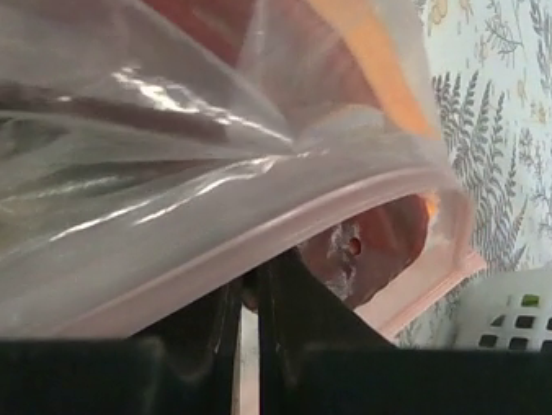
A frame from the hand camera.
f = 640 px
The spot at pixel <291, 254> sits 11.5 centimetres from the camera.
The 3D distance between the spot at pixel <536, 309> and the spot at pixel <40, 219> comes to 22.5 centimetres.
Comparing how far the spot at pixel <35, 56> and the spot at pixel <536, 309> are from the camera, the nearer is the spot at pixel <35, 56>.
From the viewpoint of this photo, the spot at pixel <129, 113> is 11.8 centimetres away.
The estimated distance from the spot at pixel <129, 113> to the spot at pixel <291, 254> is 4.0 centimetres.
Relative to the camera, the spot at pixel <149, 142> sits at a depth of 11.8 centimetres.
